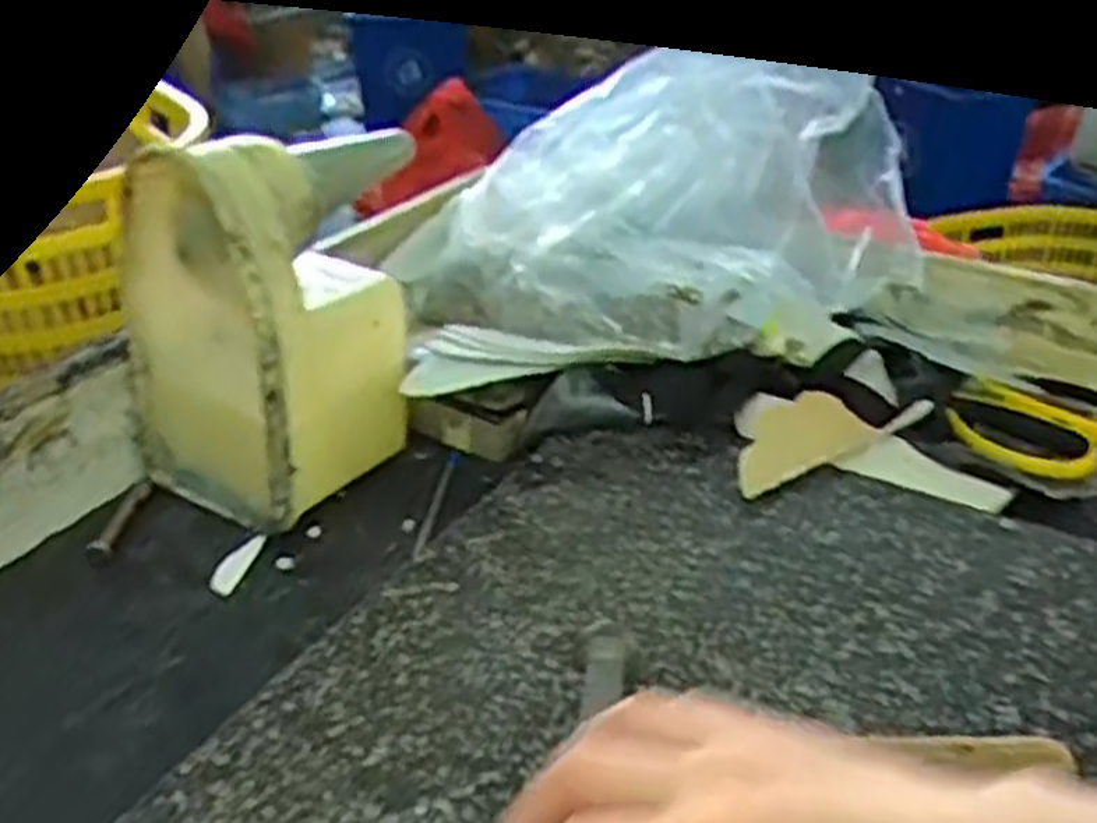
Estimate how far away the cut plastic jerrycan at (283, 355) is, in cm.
61.3
